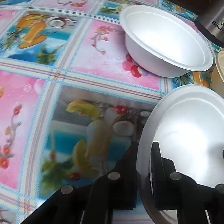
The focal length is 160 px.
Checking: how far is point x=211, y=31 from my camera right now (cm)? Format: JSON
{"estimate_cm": 29.7}
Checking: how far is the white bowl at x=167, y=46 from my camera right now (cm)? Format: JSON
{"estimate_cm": 23.5}
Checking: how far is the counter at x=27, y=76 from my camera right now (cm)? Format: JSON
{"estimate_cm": 16.6}
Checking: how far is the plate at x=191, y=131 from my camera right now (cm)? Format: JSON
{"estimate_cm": 14.8}
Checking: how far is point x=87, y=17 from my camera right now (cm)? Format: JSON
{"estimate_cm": 23.6}
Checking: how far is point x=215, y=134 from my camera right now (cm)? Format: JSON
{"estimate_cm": 14.1}
